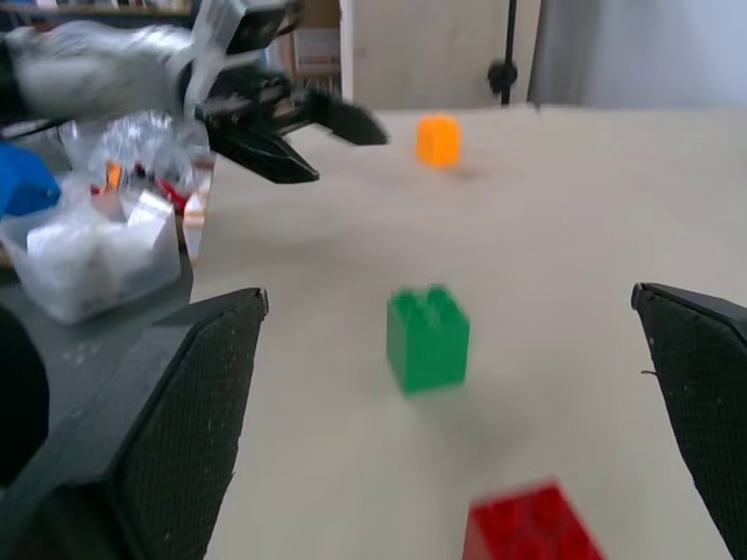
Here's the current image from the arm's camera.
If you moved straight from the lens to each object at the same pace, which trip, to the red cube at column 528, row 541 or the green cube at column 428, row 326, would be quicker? the red cube
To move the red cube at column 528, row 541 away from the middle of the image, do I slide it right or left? right
